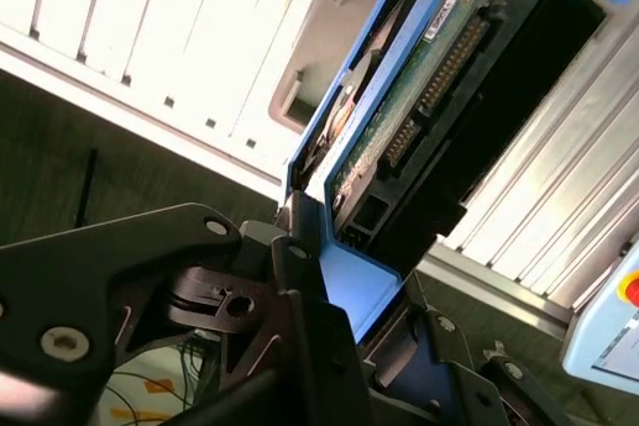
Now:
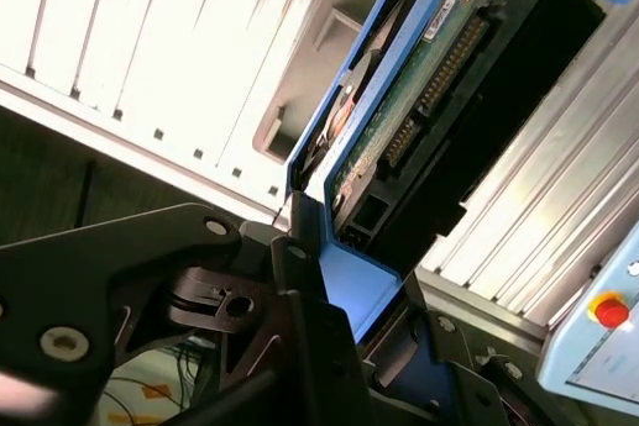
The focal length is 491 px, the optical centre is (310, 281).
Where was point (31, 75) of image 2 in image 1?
[35, 38]
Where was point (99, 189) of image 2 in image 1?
[102, 179]
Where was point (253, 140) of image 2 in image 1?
[270, 107]
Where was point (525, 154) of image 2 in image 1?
[555, 124]
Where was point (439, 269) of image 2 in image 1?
[460, 248]
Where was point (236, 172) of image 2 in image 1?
[250, 143]
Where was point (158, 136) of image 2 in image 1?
[169, 104]
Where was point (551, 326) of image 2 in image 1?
[577, 308]
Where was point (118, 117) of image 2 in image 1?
[126, 83]
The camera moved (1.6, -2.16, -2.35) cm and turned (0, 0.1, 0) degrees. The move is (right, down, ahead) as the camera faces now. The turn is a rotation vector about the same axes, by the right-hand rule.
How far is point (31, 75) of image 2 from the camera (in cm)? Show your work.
In image 1: (35, 38)
Lens distortion: small
With the camera's turn undone = (35, 38) rotated by (0, -0.1, 0) degrees = (34, 38)
Disparity in y = 38 − 75 = -37 px
Pixels from centre = 38 − 281 = -243 px
Depth = (focal length × move down − pixels from centre × move ahead) / disparity = (491 × (-2.16) − (-243) × (-2.35)) / (-37) = (-1060.56 − 571.05) / (-37) = -1631.61 / (-37) = 44.1 cm
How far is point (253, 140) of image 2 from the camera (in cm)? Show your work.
In image 1: (270, 107)
Lens distortion: small
With the camera's turn undone = (270, 107) rotated by (0, -0.1, 0) degrees = (269, 107)
Disparity in y = 107 − 140 = -33 px
Pixels from centre = 107 − 281 = -174 px
Depth = (focal length × move down − pixels from centre × move ahead) / disparity = (491 × (-2.16) − (-174) × (-2.35)) / (-33) = (-1060.56 − 408.9) / (-33) = -1469.46 / (-33) = 44.5 cm
